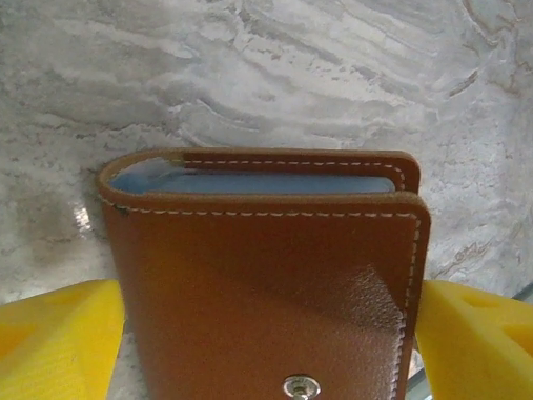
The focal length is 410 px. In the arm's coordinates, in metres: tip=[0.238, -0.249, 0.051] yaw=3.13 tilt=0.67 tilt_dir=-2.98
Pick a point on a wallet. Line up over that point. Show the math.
Wallet: at (268, 263)
Spot straight below the gripper: (268, 303)
Gap right in the picture ≈ -0.002 m
Gap up in the picture ≈ 0.012 m
Picture right, in the arm's axes = (cos(yaw), sin(yaw)) = (cos(3.13), sin(3.13)) = (-1.000, 0.012)
Picture up, in the arm's axes = (-sin(yaw), cos(yaw)) = (-0.012, -1.000)
Move = gap right × picture right + gap up × picture up = -0.002 × (-1.000, 0.012) + 0.012 × (-0.012, -1.000) = (0.002, -0.012) m
Goal = tip + move = (0.238, -0.249) + (0.002, -0.012) = (0.240, -0.261) m
Distance to move = √(0.002² + (-0.012)²) = 0.012 m
Already lined up (within 0.02 m)? 0.012 < 0.02, so yes
